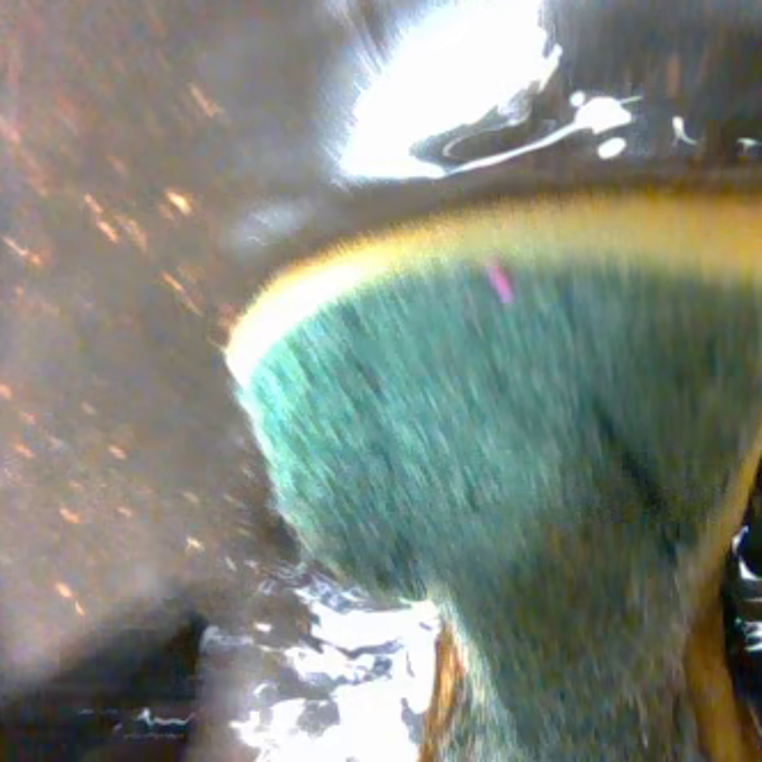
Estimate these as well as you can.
Input: How do I get my jaws over to the green-and-yellow sponge? Need all three directions. Give it in inches.
Output: right 0.1, up 1.2 and back 0.3
